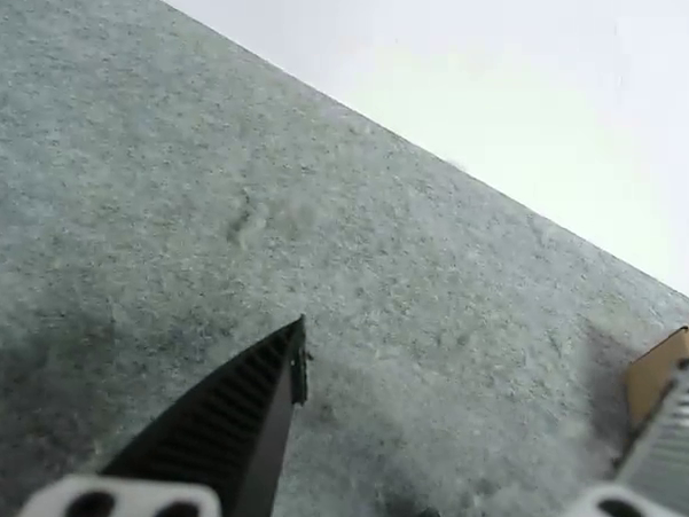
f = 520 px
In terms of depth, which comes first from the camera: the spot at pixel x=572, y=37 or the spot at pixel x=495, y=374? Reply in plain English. The nearer one is the spot at pixel x=495, y=374.
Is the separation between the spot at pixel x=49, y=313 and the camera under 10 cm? No
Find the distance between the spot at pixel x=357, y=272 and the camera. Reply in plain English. Roughly 30.3 cm from the viewpoint.
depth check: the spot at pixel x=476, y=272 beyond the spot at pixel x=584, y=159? No
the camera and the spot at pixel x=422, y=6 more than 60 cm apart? No
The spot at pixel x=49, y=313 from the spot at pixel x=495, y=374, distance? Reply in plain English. 22.6 cm or so.
